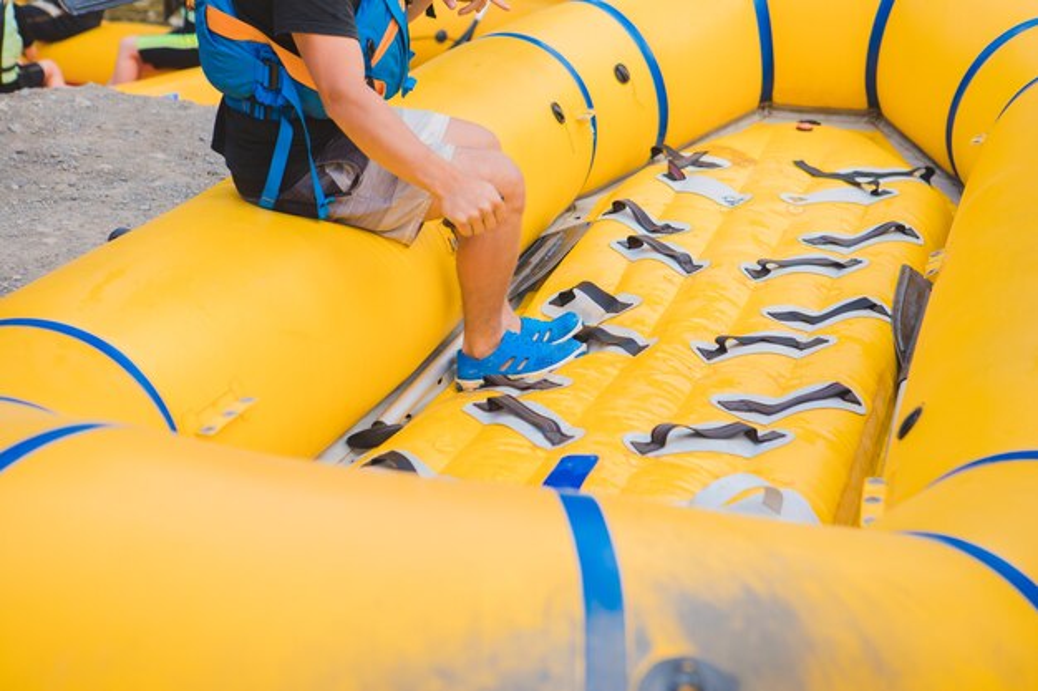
Seen from the camera, the blue sneaker located at (516, 360) lies at a depth of 3.98 m.
Of pixel (10, 574) and the raft foot strap located at (705, 439), the one nearer the lens is pixel (10, 574).
Looking through the camera, pixel (861, 62) is about 5.25 m away.
